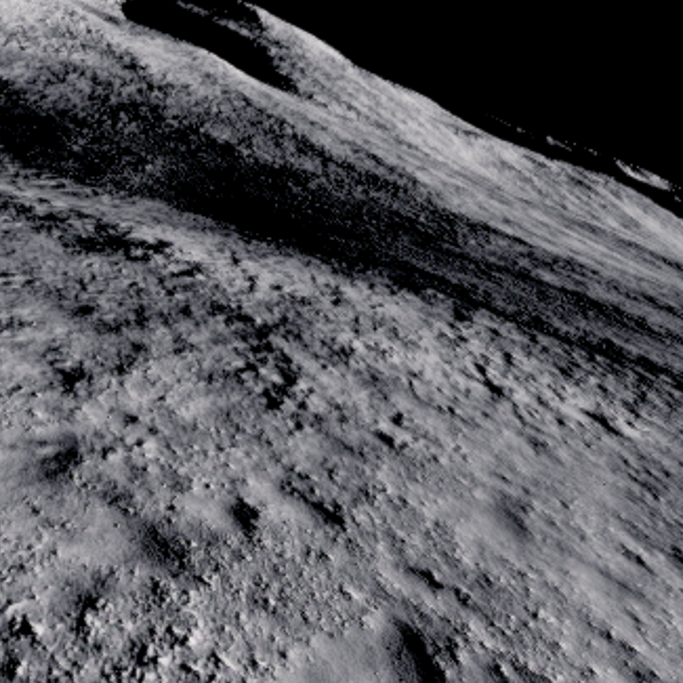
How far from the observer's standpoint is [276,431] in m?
9.86

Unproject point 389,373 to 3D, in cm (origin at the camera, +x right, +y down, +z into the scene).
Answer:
(117, 69, 1545)

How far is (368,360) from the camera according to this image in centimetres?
1598

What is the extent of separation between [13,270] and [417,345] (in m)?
10.4

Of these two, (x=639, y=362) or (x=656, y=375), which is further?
(x=639, y=362)

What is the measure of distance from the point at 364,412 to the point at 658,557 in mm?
5210

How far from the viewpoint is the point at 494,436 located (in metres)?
13.2

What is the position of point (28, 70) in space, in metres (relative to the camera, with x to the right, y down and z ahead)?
(-34.87, -30.77, 77.99)

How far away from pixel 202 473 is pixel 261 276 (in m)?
16.9

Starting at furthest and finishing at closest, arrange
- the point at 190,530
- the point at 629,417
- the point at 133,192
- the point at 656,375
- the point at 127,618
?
the point at 133,192
the point at 656,375
the point at 629,417
the point at 190,530
the point at 127,618

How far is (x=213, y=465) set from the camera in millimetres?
8211

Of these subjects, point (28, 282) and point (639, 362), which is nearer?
point (28, 282)

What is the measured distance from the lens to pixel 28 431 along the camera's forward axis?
761 cm

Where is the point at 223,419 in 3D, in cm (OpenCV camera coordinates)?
(-159, 106, 970)

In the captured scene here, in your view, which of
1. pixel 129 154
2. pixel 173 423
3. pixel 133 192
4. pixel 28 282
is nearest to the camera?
pixel 173 423

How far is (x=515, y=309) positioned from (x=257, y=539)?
30.0 metres

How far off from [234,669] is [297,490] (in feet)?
10.4

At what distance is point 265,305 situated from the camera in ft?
61.5

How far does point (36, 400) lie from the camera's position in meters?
8.43

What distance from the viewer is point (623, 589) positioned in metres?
8.44

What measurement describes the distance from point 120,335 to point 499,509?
6.95 m

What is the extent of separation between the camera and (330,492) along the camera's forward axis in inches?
333

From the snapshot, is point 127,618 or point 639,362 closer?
point 127,618
